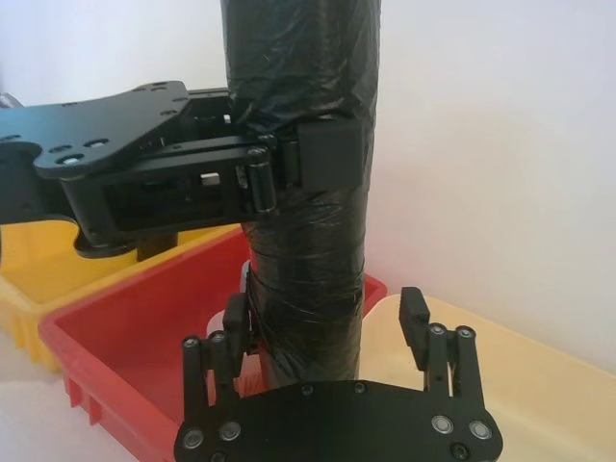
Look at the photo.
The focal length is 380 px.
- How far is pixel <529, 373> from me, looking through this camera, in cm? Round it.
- roughly 33 centimeters
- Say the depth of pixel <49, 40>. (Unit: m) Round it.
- roughly 0.61 meters
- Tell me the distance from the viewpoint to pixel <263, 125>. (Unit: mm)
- roughly 116 millimeters
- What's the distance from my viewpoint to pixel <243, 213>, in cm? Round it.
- roughly 10 centimeters
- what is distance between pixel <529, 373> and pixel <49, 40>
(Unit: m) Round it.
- roughly 0.81 meters
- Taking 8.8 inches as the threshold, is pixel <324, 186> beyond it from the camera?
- no
